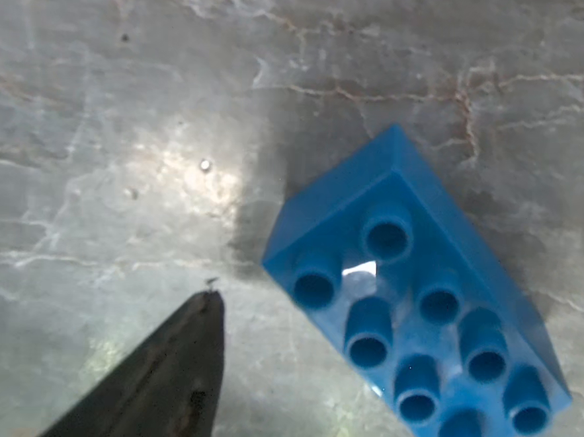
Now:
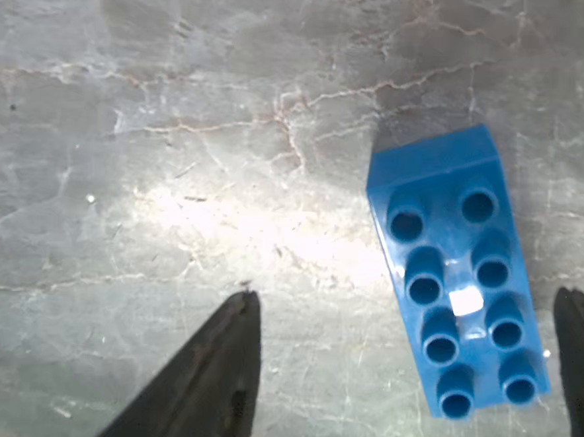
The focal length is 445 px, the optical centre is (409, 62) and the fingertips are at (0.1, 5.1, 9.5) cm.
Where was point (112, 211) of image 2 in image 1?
[229, 183]
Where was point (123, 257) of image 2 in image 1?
[231, 240]
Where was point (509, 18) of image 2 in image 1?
out of view
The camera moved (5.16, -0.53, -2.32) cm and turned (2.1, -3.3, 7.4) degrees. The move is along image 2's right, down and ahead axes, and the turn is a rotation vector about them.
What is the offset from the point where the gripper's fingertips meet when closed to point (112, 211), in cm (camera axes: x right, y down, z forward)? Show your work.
Match in image 1: (229, 183)
Lens distortion: small
Corrected for the turn = (229, 183) rotated by (-2.1, 3.3, -7.4) degrees = (274, 218)
Shift in x = 274 - 112 = 162 px
Pixels from centre = 274 - 409 = -135 px
Depth = (focal length × move right - pixels from centre × move ahead) / shift = (445 × 5.16 - (-135) × (-2.32)) / 162 = (2296.2 - 313.2) / 162 = 1983 / 162 = 12.2 cm
Right of the camera ≈ -8.1 cm
Down from the camera ≈ 3.8 cm
Offset = (right, down, depth) - fingertips = (-8.1, 3.8, 12.2) - (0.1, 5.1, 9.5) = (-8.2, -1.3, 2.7) cm
Between the fingers? no
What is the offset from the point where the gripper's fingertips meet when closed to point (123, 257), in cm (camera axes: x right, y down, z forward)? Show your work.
Match in image 1: (231, 240)
Lens distortion: small
Corrected for the turn = (231, 240) rotated by (-2.1, 3.3, -7.4) degrees = (283, 275)
Shift in x = 283 - 123 = 160 px
Pixels from centre = 283 - 409 = -126 px
Depth = (focal length × move right - pixels from centre × move ahead) / shift = (445 × 5.16 - (-126) × (-2.32)) / 160 = (2296.2 - 292.32) / 160 = 2003.88 / 160 = 12.5 cm
Right of the camera ≈ -8.0 cm
Down from the camera ≈ 5.2 cm
Offset = (right, down, depth) - fingertips = (-8.0, 5.2, 12.5) - (0.1, 5.1, 9.5) = (-8.1, 0.1, 3.0) cm
Between the fingers? no
